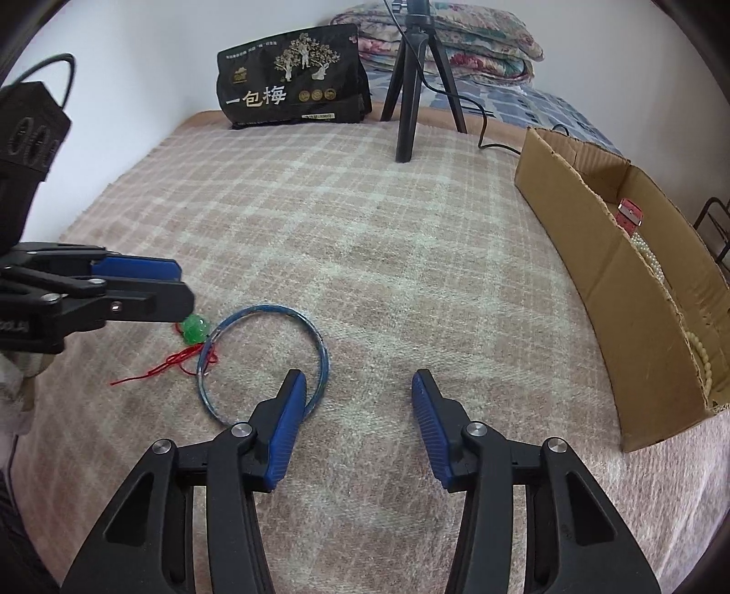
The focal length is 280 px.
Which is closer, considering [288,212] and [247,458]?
[247,458]

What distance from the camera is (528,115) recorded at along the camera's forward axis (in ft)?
1.524

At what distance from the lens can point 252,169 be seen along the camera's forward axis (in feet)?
0.839

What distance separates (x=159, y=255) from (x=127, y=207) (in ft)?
0.531

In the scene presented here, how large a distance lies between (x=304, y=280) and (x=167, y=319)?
0.081 meters

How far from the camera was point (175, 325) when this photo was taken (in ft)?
0.487

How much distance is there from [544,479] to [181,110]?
71.5cm

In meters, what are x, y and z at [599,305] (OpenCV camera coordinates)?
(0.143, 0.001, 0.122)

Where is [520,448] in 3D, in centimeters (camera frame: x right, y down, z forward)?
(5.0, 4.4, 6.8)

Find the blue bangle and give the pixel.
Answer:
[262, 361]

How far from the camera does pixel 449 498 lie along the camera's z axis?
3.61 inches

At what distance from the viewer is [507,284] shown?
0.153 metres

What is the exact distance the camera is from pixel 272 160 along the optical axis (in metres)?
0.264

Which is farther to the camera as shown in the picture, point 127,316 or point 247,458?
point 127,316

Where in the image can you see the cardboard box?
(616,293)

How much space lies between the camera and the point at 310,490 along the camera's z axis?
0.320 feet

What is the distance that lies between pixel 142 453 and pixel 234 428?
0.094 m

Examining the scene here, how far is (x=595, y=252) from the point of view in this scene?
0.398 ft

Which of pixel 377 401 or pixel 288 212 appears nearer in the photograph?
pixel 377 401
